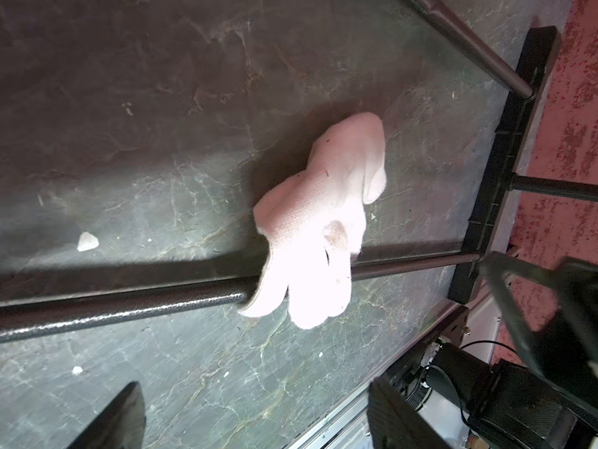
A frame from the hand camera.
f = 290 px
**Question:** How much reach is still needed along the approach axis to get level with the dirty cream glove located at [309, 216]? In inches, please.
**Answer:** 3

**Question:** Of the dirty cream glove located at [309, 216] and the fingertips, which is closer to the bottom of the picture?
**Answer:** the fingertips

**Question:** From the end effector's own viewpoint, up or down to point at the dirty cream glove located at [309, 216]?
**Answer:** up

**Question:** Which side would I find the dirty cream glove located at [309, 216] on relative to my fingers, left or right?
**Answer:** right

